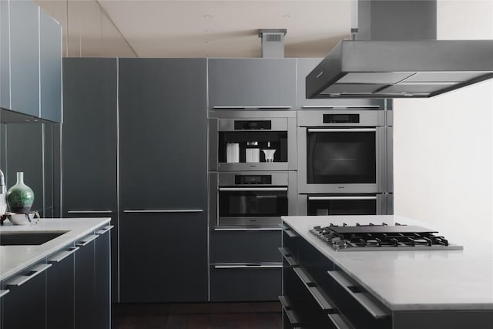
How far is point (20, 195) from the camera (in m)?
3.229
